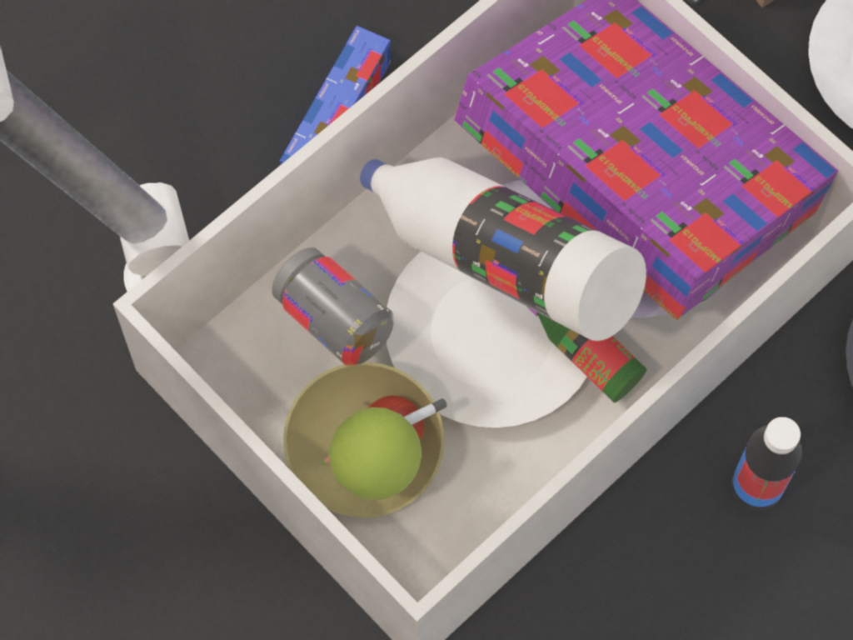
Prompt: What is the distance between the camera and the bottle at pixel (x=596, y=358), in metres? Digits only.
Response: 2.00

Prompt: Find the distance between the box at pixel (x=645, y=146) and the camera. (in metres) Digits only.
Response: 1.96

Prompt: For this image, is the spot at (x=466, y=572) less than 0.8 m away from the camera? (yes/no)
Response: no

Prompt: Give the depth of the spot at (x=647, y=413) relative to the camera. (in metres) Digits only.
Response: 1.89

Prompt: Estimate the true distance between the spot at (x=532, y=393) and the bottle at pixel (x=596, y=358). (in metres) Digits only.
Response: 0.08

Prompt: Depth to the spot at (x=532, y=393), please. (in metres) Digits only.
Response: 2.04

Prompt: Check: the spot at (x=664, y=131) nearer than 1 m to camera? (yes/no)
Response: no

